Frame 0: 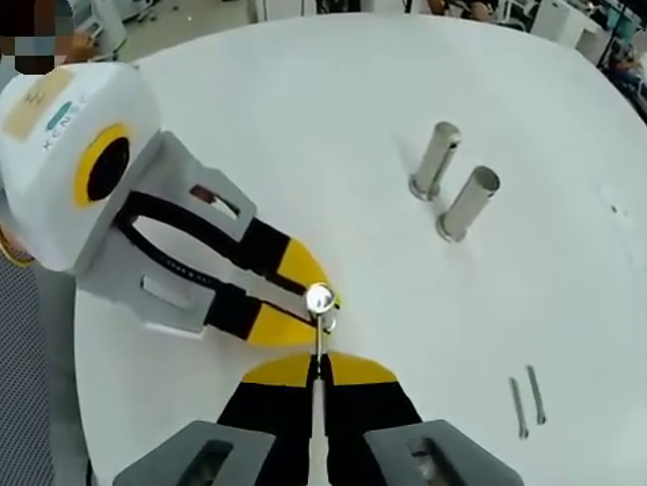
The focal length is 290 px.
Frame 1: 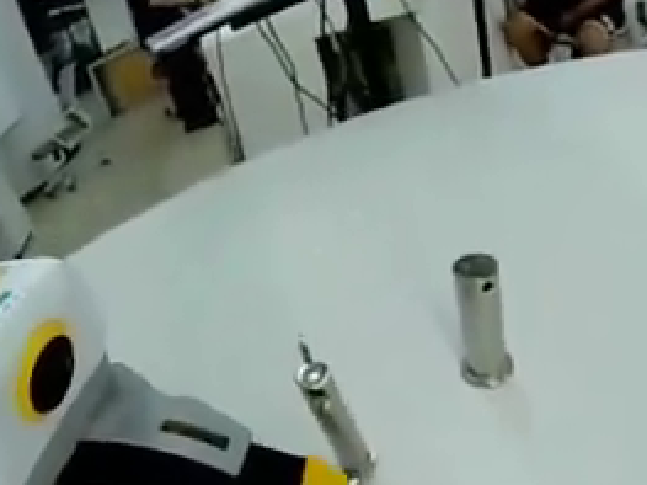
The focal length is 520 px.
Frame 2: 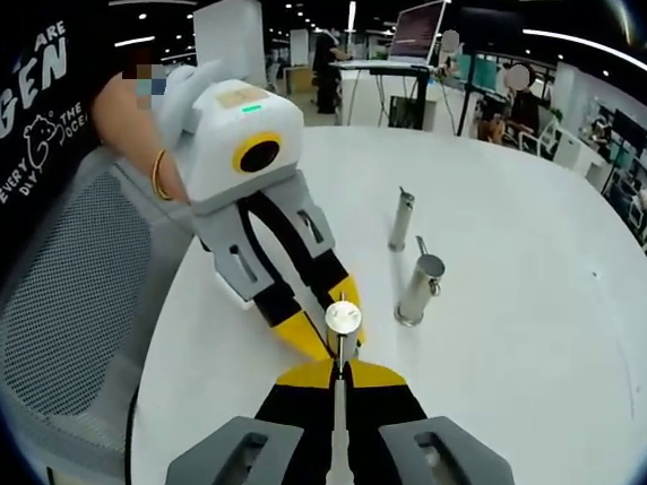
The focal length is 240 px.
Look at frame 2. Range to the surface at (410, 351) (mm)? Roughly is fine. 162
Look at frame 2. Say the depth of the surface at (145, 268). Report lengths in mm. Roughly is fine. 241
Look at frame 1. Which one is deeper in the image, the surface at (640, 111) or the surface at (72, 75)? surface at (72, 75)
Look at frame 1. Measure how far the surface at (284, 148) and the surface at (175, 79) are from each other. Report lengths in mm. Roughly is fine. 3237
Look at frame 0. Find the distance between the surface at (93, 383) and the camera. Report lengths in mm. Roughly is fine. 147
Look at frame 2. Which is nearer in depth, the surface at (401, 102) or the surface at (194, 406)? surface at (194, 406)
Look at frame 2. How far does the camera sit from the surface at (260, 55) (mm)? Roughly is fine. 3226
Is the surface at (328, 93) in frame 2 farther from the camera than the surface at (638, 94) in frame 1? yes
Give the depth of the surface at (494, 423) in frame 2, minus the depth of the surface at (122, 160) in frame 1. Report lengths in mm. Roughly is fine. -3565
